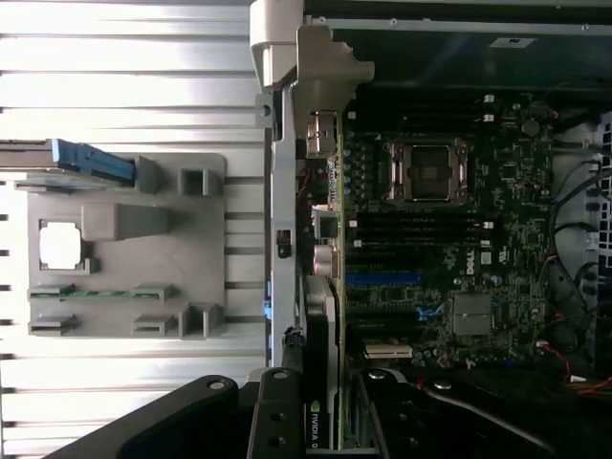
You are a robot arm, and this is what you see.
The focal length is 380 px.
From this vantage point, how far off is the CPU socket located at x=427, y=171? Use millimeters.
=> 412 millimeters
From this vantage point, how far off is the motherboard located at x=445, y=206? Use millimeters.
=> 415 millimeters
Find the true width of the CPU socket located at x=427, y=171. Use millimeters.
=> 86 millimeters
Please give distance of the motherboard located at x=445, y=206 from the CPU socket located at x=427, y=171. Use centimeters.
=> 4.3 centimeters
